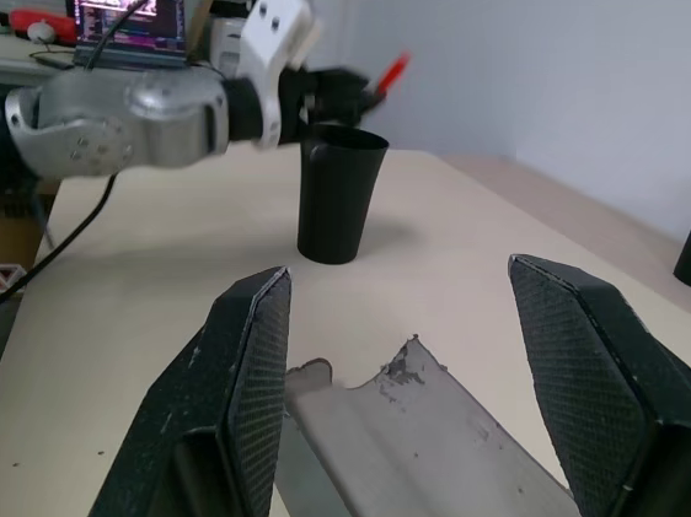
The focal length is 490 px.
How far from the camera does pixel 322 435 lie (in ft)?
0.90

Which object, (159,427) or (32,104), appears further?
(32,104)

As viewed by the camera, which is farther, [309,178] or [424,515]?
[309,178]

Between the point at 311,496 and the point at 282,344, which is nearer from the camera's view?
the point at 282,344

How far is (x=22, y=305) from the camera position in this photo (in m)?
0.35

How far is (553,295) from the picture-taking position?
82 millimetres

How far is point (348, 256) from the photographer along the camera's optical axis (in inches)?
18.57

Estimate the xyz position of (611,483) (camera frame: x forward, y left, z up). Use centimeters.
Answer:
(6.5, -3.6, -3.0)

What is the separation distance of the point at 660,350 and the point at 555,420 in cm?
2.5

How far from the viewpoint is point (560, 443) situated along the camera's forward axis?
82 millimetres

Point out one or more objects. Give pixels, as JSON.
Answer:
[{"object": "black cup", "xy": [338, 192]}]

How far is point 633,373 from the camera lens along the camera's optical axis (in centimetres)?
6.2

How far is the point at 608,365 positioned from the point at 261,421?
50 mm

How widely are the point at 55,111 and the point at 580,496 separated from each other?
0.34 meters

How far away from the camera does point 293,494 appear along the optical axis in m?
0.23

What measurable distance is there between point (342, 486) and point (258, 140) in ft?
0.80

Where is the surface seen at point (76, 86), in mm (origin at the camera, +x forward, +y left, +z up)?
(311, 171, 110)

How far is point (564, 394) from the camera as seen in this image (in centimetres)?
7.9
